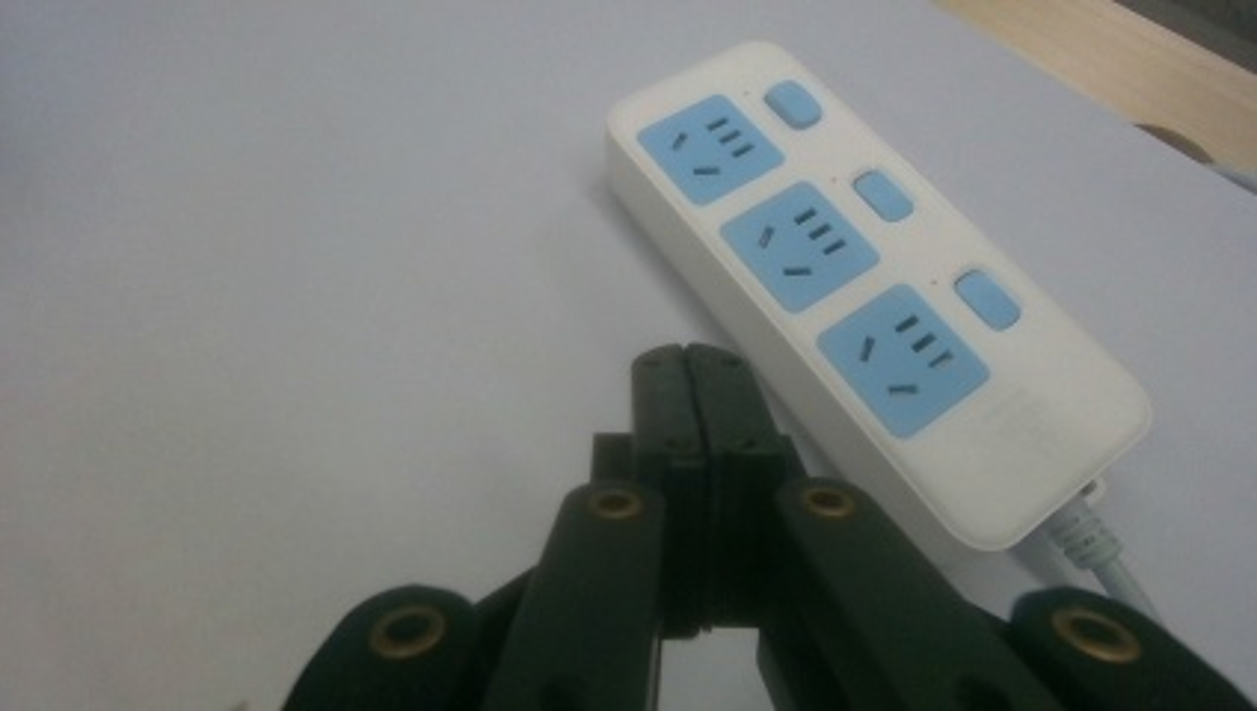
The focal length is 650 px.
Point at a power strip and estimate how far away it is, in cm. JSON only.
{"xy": [967, 407], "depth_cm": 16.3}
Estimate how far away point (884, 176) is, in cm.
19.4
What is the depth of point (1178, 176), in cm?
23.7
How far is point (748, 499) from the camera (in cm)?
8.1
